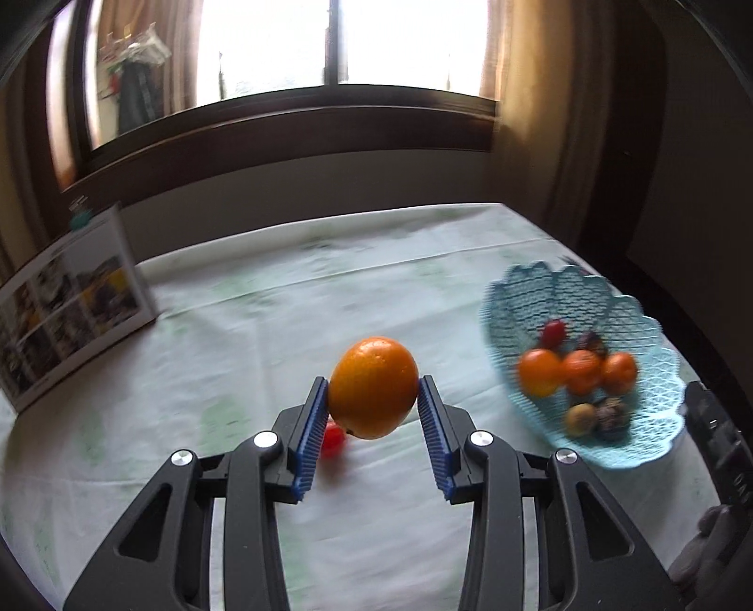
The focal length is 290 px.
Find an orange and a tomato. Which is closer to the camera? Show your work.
Orange: pixel (372, 387), depth ≈ 10.7 cm
Tomato: pixel (332, 437), depth ≈ 16.5 cm
Depths: 10.7 < 16.5
Closer: orange
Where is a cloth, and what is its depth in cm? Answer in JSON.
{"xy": [236, 367], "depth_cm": 22.4}
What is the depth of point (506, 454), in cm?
6.6
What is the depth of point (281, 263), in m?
0.335
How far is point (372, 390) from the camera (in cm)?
10.6
